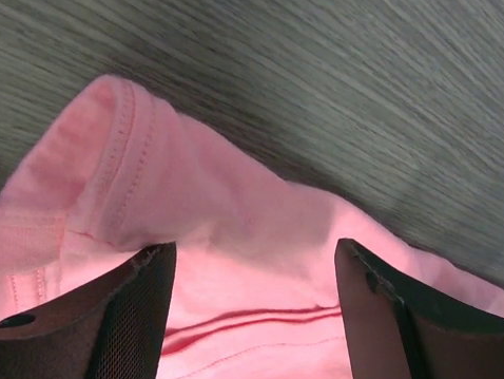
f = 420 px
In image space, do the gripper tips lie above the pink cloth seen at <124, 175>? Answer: no
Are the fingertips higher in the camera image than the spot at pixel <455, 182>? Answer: no
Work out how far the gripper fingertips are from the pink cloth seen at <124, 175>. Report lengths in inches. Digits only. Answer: 2.1
